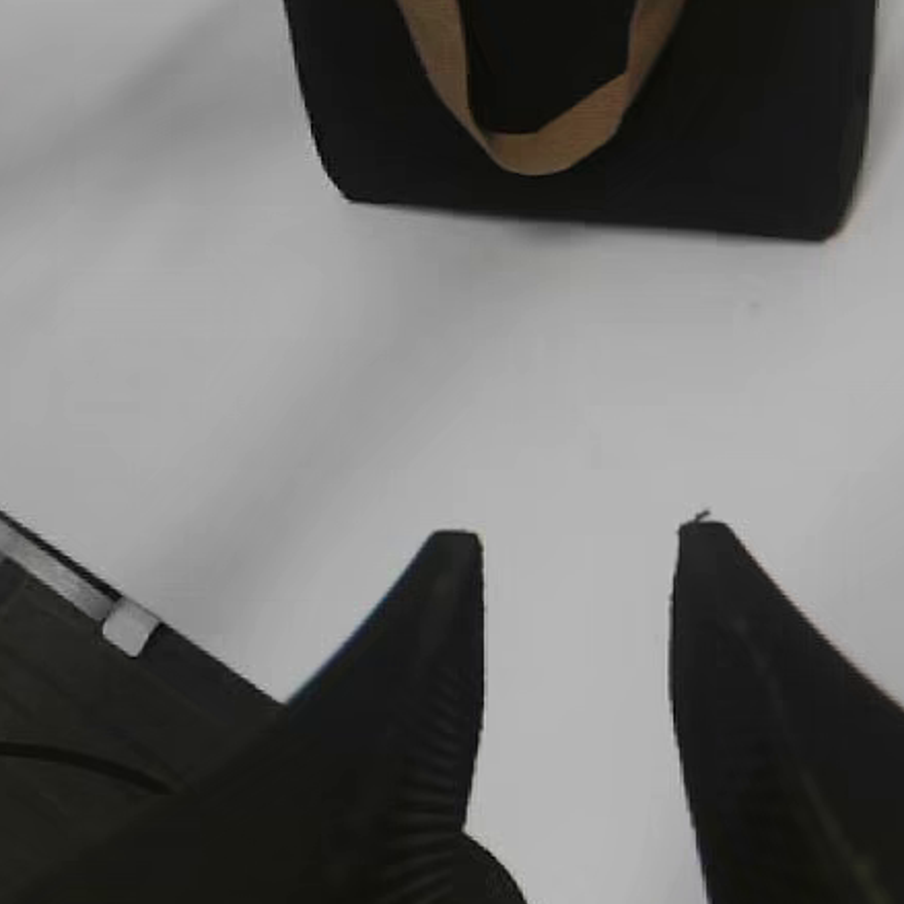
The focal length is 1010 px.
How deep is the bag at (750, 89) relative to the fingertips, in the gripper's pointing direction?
~318 mm
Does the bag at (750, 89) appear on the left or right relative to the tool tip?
Right
